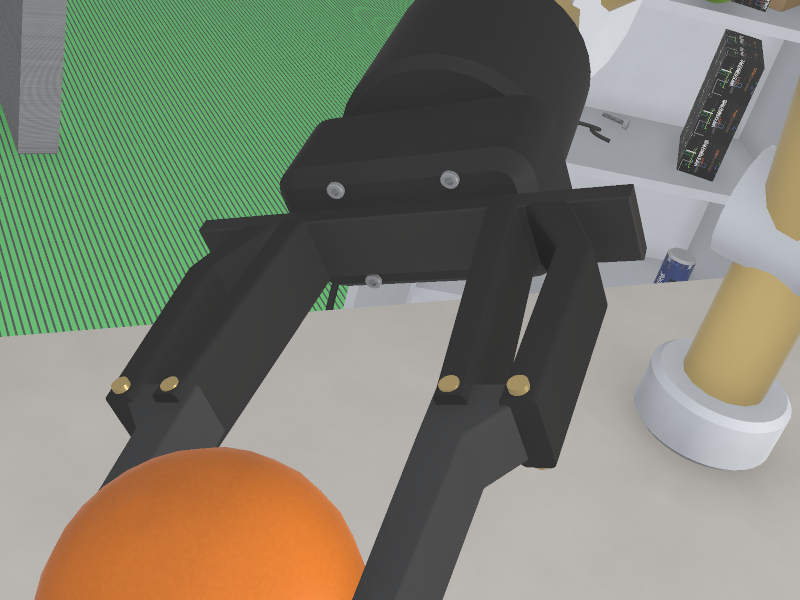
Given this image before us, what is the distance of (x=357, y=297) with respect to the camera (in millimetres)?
1444

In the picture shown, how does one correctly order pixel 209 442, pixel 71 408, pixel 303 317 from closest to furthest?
pixel 209 442, pixel 303 317, pixel 71 408

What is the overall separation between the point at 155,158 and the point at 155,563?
96.73 inches

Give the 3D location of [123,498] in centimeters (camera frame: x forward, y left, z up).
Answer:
(18.0, 4.9, -3.5)

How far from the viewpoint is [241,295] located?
0.857ft

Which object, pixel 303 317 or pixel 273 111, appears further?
pixel 273 111

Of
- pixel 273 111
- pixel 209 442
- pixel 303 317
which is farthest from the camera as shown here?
pixel 273 111

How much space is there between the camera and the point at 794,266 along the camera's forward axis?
1.596 ft

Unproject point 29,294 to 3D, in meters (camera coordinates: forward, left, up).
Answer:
(1.964, 0.719, 0.011)

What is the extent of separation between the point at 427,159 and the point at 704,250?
1.798 m

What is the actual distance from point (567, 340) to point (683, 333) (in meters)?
0.466

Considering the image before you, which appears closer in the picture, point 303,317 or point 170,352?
point 170,352

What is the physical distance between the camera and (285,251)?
0.902ft

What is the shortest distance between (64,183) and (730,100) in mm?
1479

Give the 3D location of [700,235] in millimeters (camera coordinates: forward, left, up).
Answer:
(1995, -592, 127)

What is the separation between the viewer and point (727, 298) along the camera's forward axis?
52.5cm

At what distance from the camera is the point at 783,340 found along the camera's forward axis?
0.518 meters

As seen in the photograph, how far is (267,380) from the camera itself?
1.710 ft

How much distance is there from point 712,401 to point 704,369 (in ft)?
0.057

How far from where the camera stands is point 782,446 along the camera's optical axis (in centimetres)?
58.1

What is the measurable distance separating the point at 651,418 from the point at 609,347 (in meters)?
0.078

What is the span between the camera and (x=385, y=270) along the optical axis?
286 mm
